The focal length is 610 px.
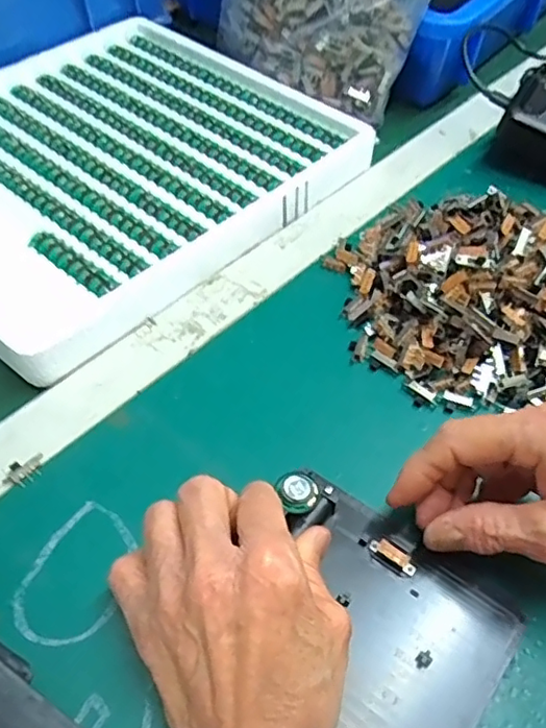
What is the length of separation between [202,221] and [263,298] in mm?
73

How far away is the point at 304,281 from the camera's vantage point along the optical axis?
41.6cm

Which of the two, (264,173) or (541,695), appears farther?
(264,173)

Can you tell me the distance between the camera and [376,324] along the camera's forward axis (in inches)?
15.02

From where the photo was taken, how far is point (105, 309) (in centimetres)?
37.9

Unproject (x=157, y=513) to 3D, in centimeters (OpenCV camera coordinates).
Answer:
(-4.9, 6.4, 25.6)

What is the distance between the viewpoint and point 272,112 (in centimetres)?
52.7

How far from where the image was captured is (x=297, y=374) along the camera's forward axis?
36.7 cm

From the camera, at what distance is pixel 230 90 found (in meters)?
0.550

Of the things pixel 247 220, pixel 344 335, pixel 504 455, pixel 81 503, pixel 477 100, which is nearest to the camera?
pixel 504 455

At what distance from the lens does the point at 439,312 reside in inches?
14.53

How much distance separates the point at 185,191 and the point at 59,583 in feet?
0.935

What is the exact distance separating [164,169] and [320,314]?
0.563 feet

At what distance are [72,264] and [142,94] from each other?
0.216m

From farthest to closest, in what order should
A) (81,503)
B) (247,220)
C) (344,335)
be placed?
(247,220)
(344,335)
(81,503)

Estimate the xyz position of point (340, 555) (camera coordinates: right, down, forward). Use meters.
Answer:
(0.033, 0.093, 0.286)

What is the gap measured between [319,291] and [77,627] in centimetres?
24.8

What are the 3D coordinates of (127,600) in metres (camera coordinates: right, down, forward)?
(-0.060, 0.097, 0.244)

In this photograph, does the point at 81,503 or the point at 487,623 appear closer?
the point at 487,623

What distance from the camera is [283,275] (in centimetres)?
41.9

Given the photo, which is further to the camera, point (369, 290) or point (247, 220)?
point (247, 220)

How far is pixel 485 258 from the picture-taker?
0.365m

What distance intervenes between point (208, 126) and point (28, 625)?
39.3cm
